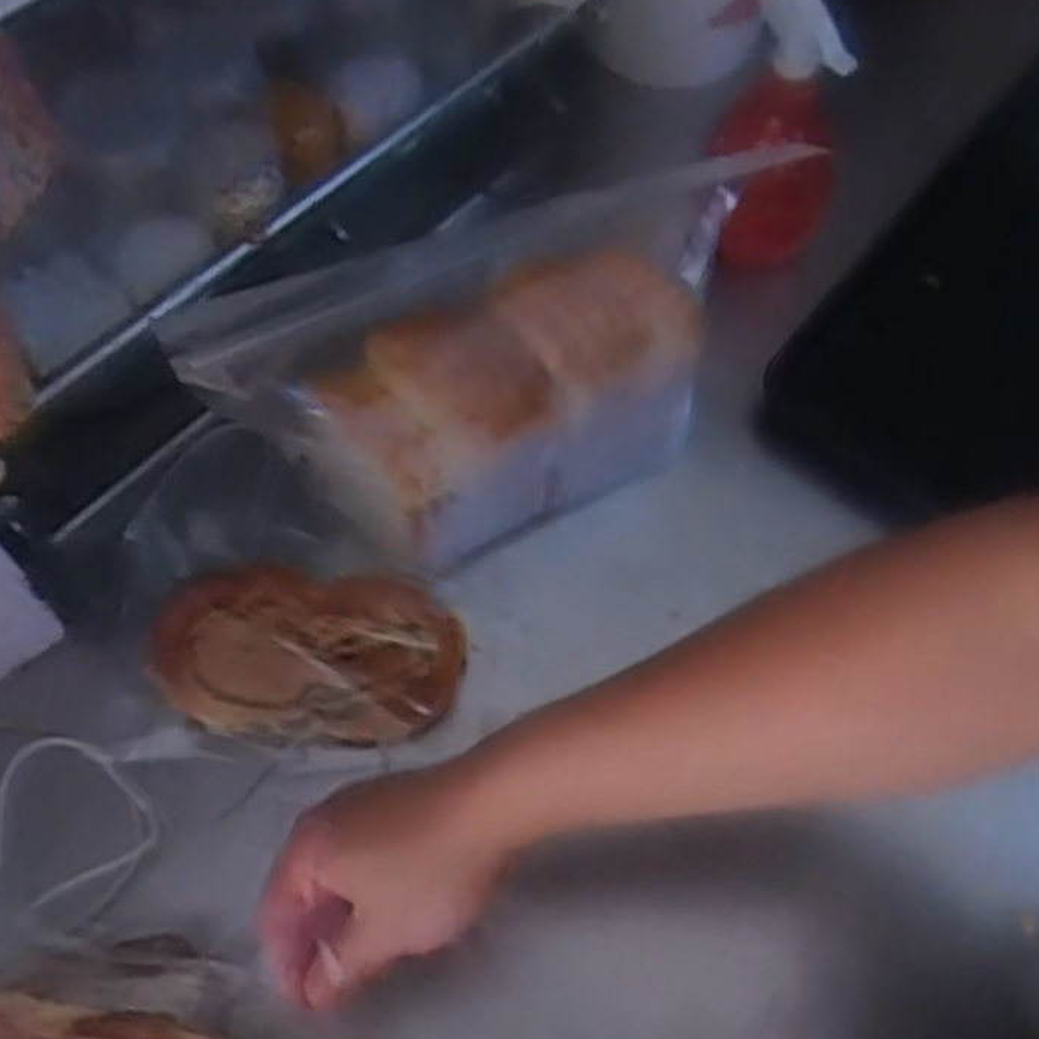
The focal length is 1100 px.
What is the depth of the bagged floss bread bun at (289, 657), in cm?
60.3
